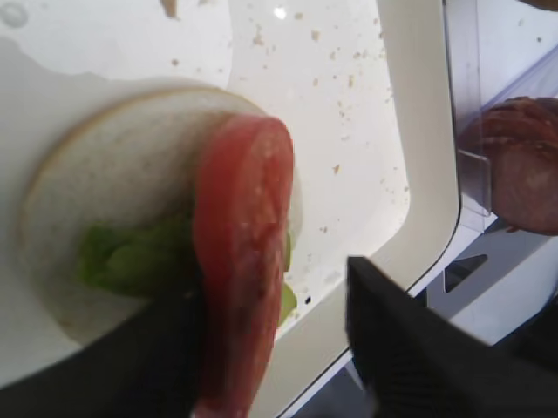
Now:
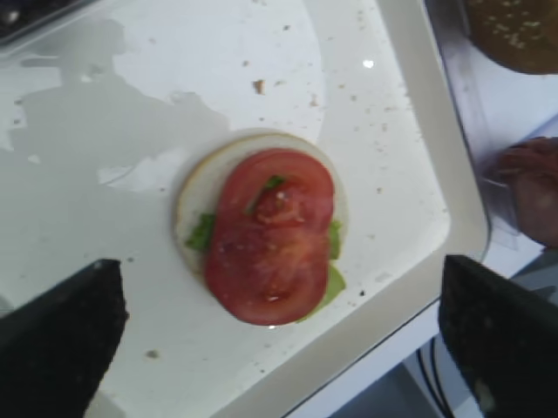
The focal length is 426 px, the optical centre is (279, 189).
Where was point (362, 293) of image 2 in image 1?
[308, 300]
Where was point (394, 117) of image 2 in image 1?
[363, 67]
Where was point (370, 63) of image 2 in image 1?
out of view
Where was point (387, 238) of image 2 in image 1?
[343, 228]
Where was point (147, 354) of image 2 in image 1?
out of view
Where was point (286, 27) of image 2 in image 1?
out of view
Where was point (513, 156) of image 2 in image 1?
[497, 122]
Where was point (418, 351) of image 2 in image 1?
hidden
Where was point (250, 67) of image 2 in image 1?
out of view
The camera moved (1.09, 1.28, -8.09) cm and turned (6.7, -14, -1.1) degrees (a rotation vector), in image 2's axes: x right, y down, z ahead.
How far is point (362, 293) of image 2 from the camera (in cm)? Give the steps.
Match in image 1: (308, 300)
Lens distortion: small
Corrected for the turn = (308, 300) rotated by (-6.7, 14, 1.1) degrees = (417, 364)
Disparity in y = 364 - 293 = 71 px
Pixels from centre = 364 - 189 = 175 px
Depth = (focal length · move down - pixels from centre · move ahead) / disparity = (426 · 1.28 - 175 · (-8.09)) / 71 = (545.28 - (-1415.75)) / 71 = 1961.03 / 71 = 27.6 cm
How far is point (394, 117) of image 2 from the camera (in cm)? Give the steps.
Match in image 1: (363, 67)
Lens distortion: small
Corrected for the turn = (363, 67) rotated by (-6.7, 14, 1.1) degrees = (477, 115)
Disparity in x = 477 - 394 = 83 px
Pixels from centre = 477 - 279 = 198 px
Depth = (focal length · move right - pixels from centre · move ahead) / disparity = (426 · 1.09 - 198 · (-8.09)) / 83 = (464.34 - (-1601.82)) / 83 = 2066.16 / 83 = 24.9 cm
